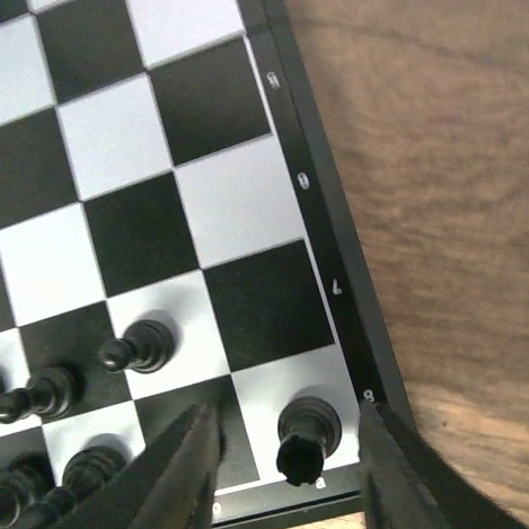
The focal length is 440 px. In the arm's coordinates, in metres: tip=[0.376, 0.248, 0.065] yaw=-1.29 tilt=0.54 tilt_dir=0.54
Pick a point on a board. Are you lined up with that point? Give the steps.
Board: at (128, 166)
Going straight down, the gripper lands at: (301, 403)
Offset right in the picture ≈ -0.053 m
Offset up in the picture ≈ 0.069 m
Picture right, in the arm's axes = (cos(yaw), sin(yaw)) = (cos(-1.29), sin(-1.29)) = (0.277, -0.961)
Picture up, in the arm's axes = (-sin(yaw), cos(yaw)) = (0.961, 0.277)
Move = offset right × picture right + offset up × picture up = -0.053 × (0.277, -0.961) + 0.069 × (0.961, 0.277) = (0.052, 0.070) m
Goal = tip + move = (0.376, 0.248) + (0.052, 0.070) = (0.428, 0.318) m
Distance to move = √(0.052² + 0.070²) = 0.087 m
Lined up (within 0.02 m)? 0.087 ≥ 0.02, so no
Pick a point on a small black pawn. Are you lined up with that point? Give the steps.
Small black pawn: at (142, 350)
Going straight down, the gripper lands at: (301, 403)
Offset right in the picture ≈ -0.043 m
Offset up in the picture ≈ 0.014 m
Picture right, in the arm's axes = (cos(yaw), sin(yaw)) = (cos(-1.29), sin(-1.29)) = (0.277, -0.961)
Picture up, in the arm's axes = (-sin(yaw), cos(yaw)) = (0.961, 0.277)
Move = offset right × picture right + offset up × picture up = -0.043 × (0.277, -0.961) + 0.014 × (0.961, 0.277) = (0.002, 0.045) m
Goal = tip + move = (0.376, 0.248) + (0.002, 0.045) = (0.378, 0.293) m
Distance to move = √(0.002² + 0.045²) = 0.045 m
Lined up (within 0.02 m)? 0.045 ≥ 0.02, so no
